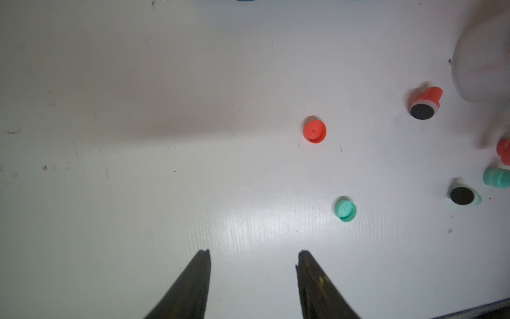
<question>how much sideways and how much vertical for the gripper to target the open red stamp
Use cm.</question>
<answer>20.6cm right / 4.7cm up</answer>
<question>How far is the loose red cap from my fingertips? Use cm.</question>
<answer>about 16.3cm</answer>
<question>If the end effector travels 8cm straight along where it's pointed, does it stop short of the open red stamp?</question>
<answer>yes</answer>
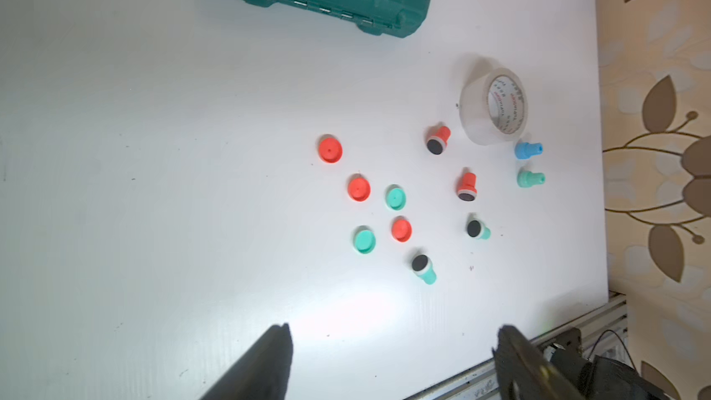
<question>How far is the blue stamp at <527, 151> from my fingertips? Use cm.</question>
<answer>about 43.5cm</answer>
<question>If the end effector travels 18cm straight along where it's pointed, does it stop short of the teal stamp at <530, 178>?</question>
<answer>yes</answer>
